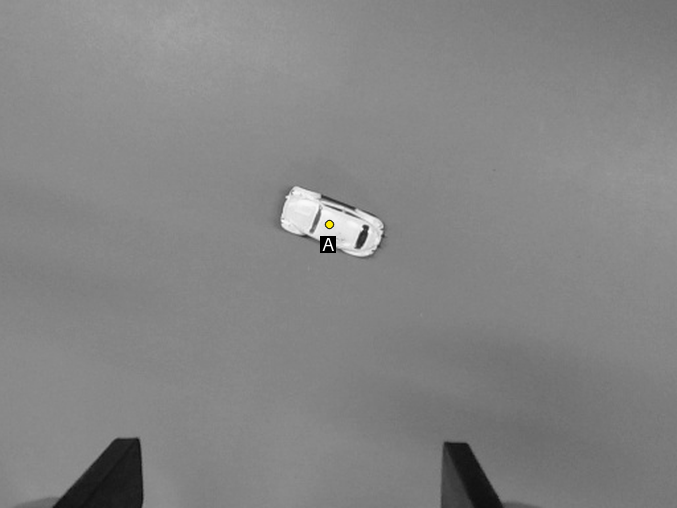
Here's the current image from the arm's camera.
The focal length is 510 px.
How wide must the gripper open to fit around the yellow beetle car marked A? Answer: 4.5 cm
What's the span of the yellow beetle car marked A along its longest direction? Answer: 10.8 cm
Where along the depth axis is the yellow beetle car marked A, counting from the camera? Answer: 51.8 cm
